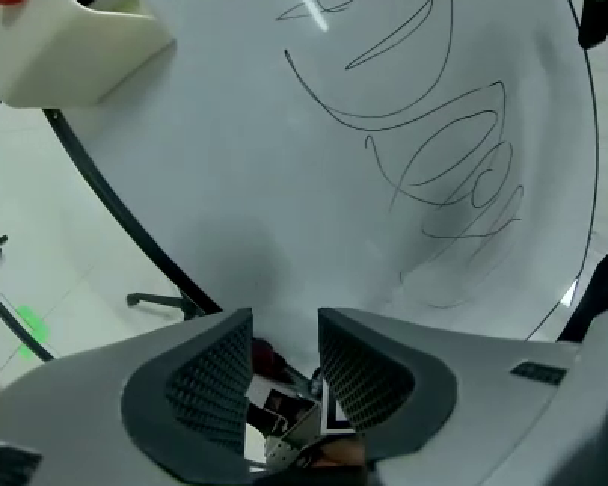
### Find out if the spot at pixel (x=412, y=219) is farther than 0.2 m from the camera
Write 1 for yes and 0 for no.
1

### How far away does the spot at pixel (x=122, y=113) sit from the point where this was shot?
It's about 0.148 m away.

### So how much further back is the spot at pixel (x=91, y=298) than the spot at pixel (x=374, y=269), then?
That's about 0.504 m.

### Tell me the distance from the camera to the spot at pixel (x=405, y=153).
Somewhere near 0.212 m.

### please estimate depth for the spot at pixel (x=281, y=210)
0.220 m.

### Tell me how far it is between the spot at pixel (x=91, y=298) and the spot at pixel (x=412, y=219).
1.215 m

